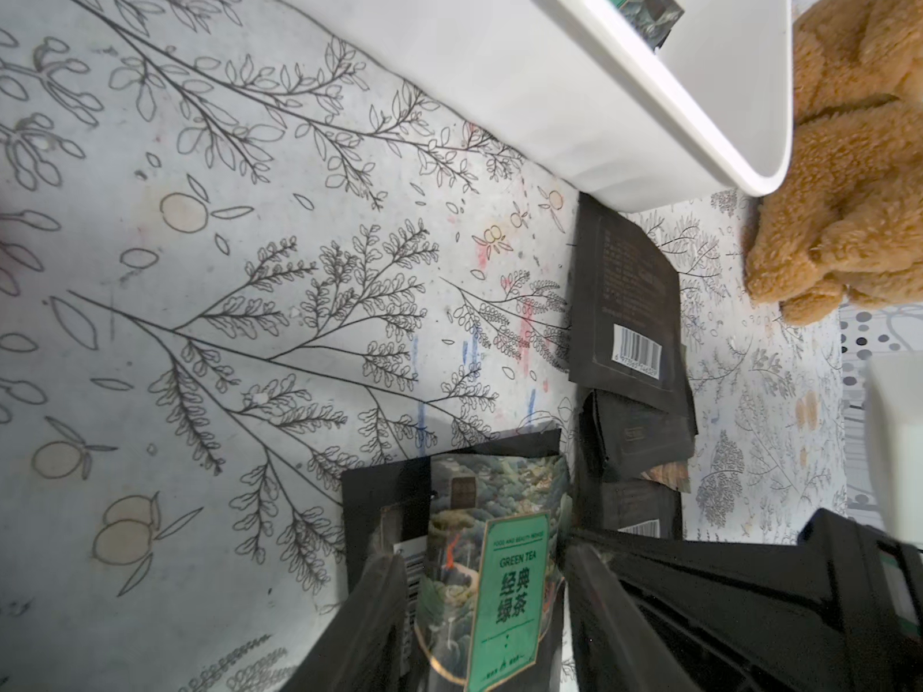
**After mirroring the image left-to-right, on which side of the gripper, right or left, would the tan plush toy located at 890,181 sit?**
left

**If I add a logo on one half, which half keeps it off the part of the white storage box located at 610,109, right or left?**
left

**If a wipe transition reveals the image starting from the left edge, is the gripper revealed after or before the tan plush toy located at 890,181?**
before

